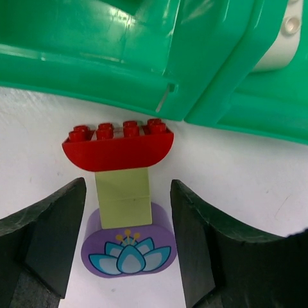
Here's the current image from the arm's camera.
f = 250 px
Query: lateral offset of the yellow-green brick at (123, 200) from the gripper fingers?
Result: Left 0.2 centimeters
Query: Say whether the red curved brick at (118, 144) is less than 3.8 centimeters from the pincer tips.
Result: Yep
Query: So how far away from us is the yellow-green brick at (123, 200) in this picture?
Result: 15.2 centimeters
